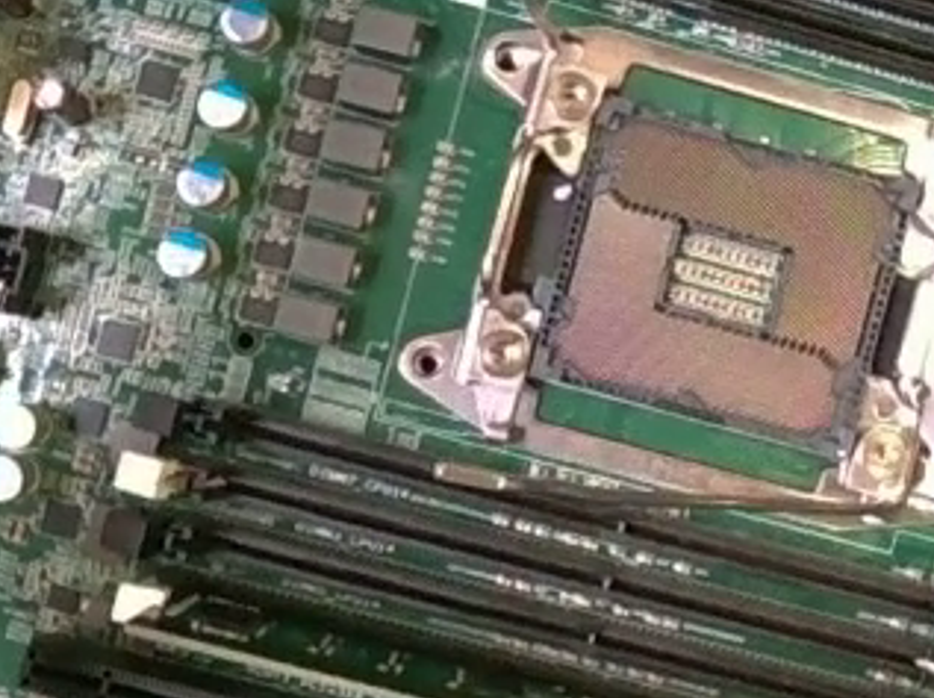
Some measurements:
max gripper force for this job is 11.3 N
To grasp the bare CPU socket at <726, 263>, what opening width is needed?
The bare CPU socket at <726, 263> is roughly 5.8 cm across.
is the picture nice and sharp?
no, it's pretty soft and blurry, so the small printed text is hard to read.
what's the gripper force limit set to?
11.3 N
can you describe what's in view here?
it's a close-up of a green circuit board with a big open cpu socket in a metal frame on the right. long dark memory slots run across the bottom and the top right corner. on the left there are a row of grey blocky components, some blue and silver capacitors and lots of tiny parts.
